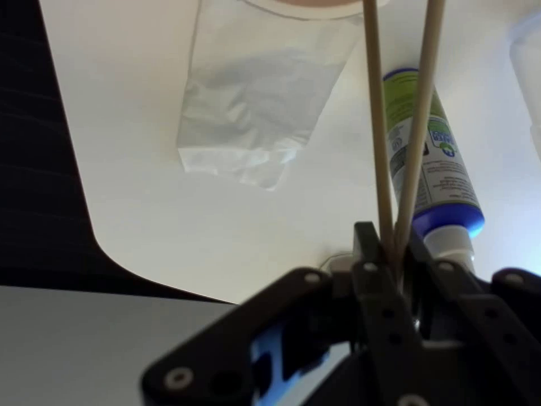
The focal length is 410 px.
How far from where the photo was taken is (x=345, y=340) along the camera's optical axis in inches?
4.93

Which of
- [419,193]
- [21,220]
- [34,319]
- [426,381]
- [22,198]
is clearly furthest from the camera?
[34,319]

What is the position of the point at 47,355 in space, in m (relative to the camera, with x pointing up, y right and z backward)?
(-0.679, -0.988, -1.936)

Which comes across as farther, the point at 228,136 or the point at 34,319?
the point at 34,319

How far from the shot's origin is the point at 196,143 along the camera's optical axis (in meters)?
0.365

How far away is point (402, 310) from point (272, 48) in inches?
9.62

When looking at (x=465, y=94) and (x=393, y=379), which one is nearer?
(x=393, y=379)

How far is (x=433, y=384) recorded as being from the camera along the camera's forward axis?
7.3 centimetres

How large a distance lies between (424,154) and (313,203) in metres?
0.207

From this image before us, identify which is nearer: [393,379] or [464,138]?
[393,379]

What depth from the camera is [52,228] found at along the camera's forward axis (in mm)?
1826

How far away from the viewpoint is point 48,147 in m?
1.418

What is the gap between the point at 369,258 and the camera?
0.134m

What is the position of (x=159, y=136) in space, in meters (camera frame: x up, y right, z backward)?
(0.059, -0.098, -0.377)

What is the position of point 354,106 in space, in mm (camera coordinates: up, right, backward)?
(82, 72, -348)

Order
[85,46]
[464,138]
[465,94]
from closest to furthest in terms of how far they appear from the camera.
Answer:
[85,46] → [465,94] → [464,138]

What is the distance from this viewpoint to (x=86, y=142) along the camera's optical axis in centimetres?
38.5

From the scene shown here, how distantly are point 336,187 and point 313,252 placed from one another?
5.72 inches

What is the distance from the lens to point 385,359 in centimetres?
7.9

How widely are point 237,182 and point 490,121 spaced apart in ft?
0.818

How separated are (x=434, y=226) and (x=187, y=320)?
82.50 inches

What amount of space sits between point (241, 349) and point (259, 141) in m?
0.252

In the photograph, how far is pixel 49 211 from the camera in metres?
1.725
